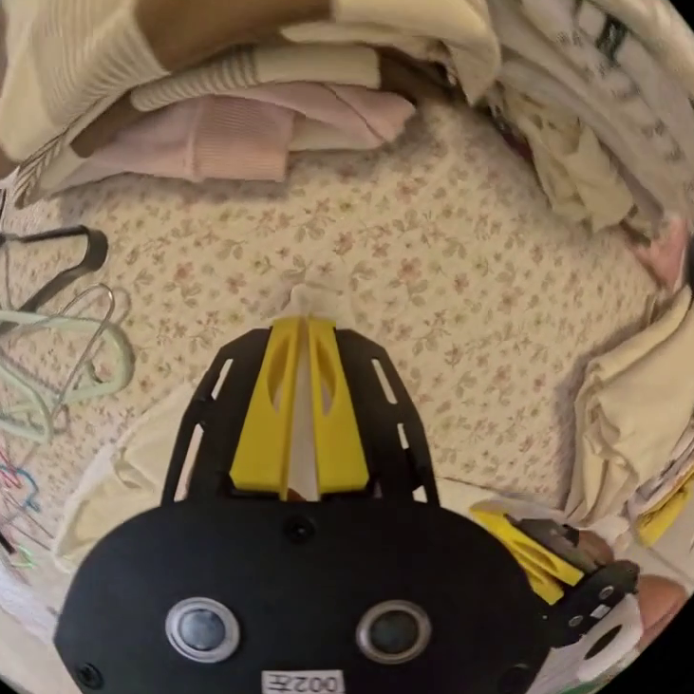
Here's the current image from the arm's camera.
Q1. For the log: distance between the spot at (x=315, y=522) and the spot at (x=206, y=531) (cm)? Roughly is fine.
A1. 2 cm.

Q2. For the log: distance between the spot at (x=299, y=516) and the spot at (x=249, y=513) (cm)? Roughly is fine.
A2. 1 cm.

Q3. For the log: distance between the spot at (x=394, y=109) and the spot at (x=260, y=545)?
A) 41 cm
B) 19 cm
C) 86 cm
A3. B

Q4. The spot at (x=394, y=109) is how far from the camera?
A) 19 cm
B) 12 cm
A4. B

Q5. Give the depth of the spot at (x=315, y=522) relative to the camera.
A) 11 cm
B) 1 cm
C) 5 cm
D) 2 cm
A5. C

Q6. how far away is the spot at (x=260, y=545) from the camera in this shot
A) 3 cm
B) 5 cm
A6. B

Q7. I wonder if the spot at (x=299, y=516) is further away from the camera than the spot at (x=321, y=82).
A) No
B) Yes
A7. A

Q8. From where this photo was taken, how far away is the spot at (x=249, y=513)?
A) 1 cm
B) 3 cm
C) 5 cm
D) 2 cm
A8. C

